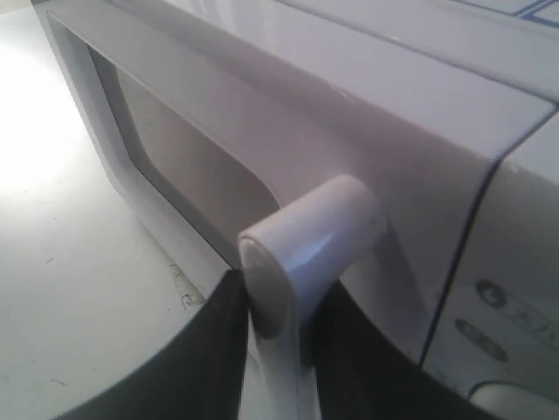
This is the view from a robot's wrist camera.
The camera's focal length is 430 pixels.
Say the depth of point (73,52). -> Approx. 0.318 meters
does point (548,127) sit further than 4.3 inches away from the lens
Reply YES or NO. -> NO
